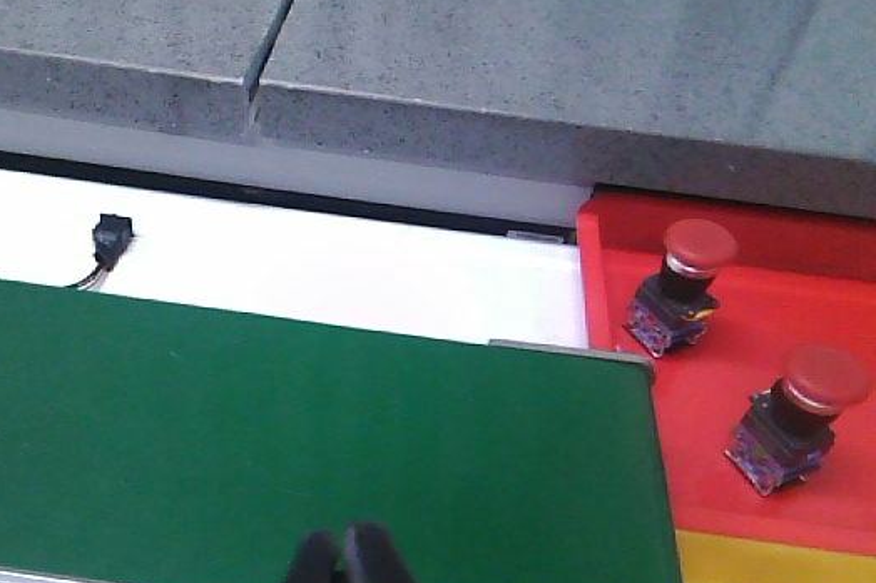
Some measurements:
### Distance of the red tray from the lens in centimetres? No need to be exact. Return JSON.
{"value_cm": 54}

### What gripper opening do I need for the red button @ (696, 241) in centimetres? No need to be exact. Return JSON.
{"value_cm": 3}

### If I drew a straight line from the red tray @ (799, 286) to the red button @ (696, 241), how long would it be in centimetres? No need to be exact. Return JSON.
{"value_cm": 14}

